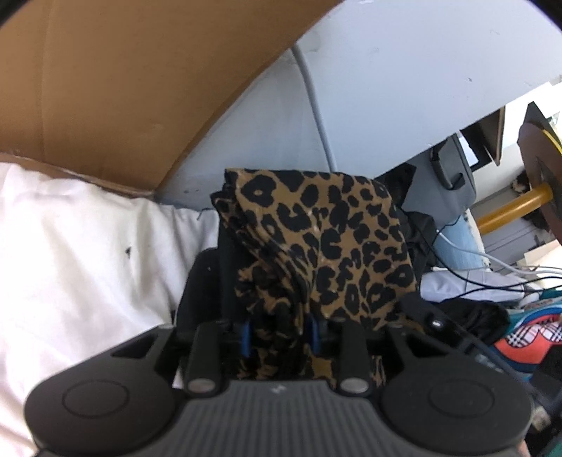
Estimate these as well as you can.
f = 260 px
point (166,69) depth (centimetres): 10
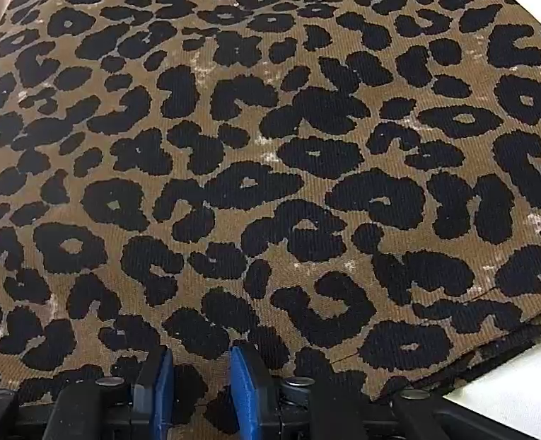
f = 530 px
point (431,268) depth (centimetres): 17
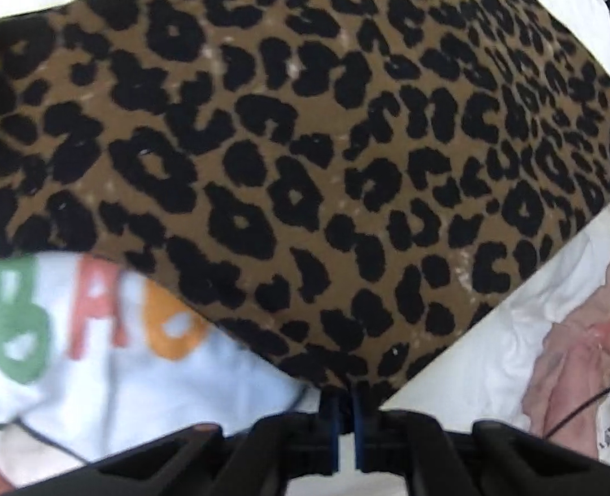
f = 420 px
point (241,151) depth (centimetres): 15
